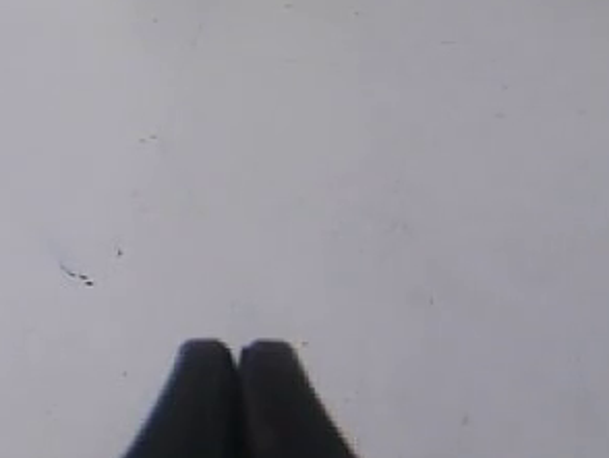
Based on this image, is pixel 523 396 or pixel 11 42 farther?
pixel 11 42

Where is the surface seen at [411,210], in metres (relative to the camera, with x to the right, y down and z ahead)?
(0.037, -0.007, 0.361)

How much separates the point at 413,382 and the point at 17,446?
0.372 feet

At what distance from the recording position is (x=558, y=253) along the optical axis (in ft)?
1.151

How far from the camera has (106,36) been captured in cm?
42.9

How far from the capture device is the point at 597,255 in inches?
13.87

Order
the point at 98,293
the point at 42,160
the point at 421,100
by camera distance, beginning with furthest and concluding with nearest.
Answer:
the point at 421,100 → the point at 42,160 → the point at 98,293

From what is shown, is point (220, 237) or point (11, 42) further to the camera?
point (11, 42)

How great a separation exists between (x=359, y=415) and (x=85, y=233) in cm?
11.1

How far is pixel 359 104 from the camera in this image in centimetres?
40.5

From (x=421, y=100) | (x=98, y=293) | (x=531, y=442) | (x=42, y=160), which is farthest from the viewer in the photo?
(x=421, y=100)

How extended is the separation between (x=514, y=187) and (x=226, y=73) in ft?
0.407

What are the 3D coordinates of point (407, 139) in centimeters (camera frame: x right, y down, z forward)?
(3.9, -3.4, 39.1)

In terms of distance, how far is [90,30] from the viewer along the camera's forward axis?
16.96 inches

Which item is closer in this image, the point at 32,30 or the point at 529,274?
the point at 529,274

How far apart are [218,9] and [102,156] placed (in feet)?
0.370

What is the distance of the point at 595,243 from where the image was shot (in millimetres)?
357

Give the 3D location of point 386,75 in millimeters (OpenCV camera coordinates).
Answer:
(34, -63, 421)

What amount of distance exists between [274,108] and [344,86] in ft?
0.111

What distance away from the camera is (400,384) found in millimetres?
305

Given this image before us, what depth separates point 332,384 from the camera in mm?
302

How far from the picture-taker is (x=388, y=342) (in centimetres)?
31.5
